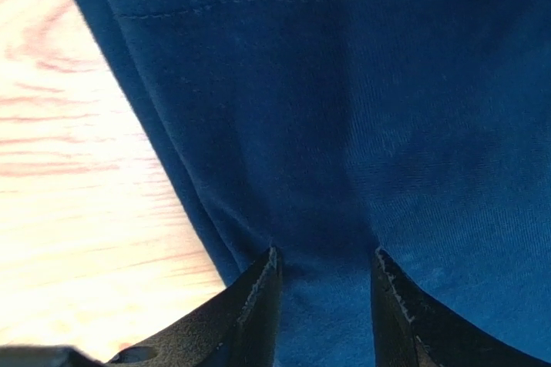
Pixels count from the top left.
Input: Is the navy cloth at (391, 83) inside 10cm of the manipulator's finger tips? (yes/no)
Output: Yes.
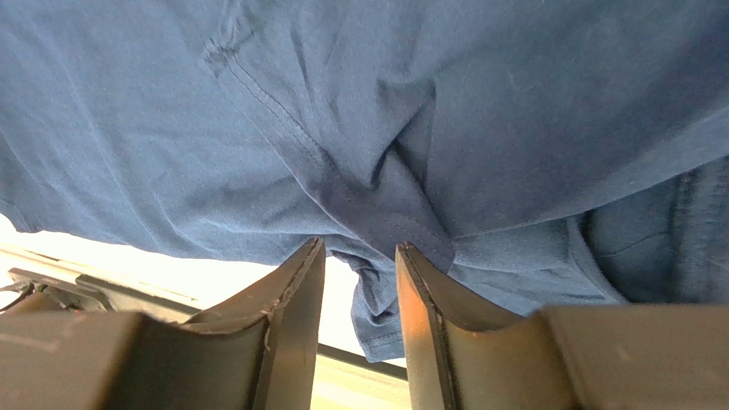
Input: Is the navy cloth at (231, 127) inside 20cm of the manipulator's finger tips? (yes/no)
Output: Yes.
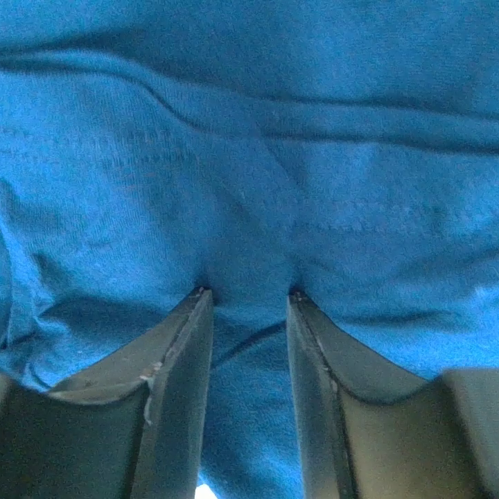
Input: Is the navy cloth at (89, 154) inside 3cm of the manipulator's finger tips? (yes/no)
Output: No.
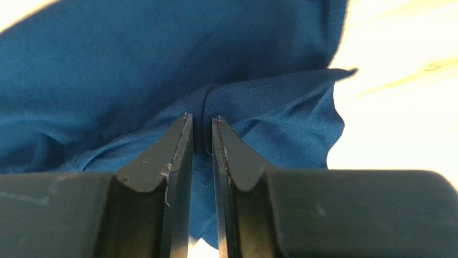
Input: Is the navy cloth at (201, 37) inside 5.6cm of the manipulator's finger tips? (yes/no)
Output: No.
